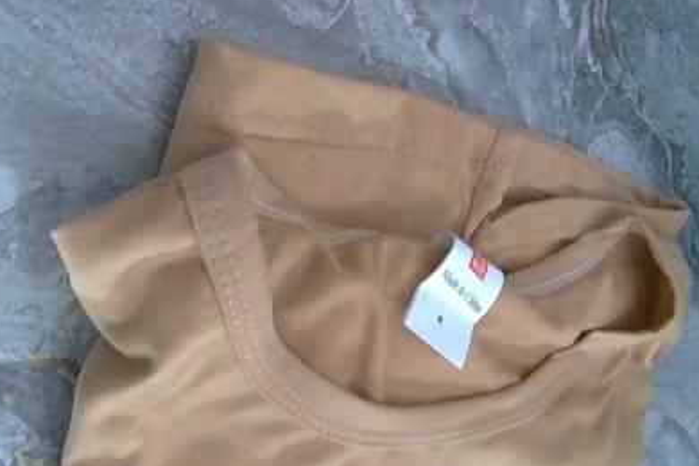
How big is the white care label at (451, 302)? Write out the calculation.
True size ≈ 3.0 cm
Edges: (430, 346), (477, 253)
Apparent size = √((477 - 430)² + (346 - 253)²) = 104 px
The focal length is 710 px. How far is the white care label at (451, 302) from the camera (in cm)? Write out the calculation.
Depth = focal length × true size / apparent size = 710 × 3.0 / 104 = 20.5 cm
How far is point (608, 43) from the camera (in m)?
0.250
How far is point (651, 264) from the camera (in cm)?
26.3
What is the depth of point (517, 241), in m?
0.230
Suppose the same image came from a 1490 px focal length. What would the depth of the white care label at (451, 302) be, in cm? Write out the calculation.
Depth = focal length × true size / apparent size = 1490 × 3.0 / 104 = 43.0 cm
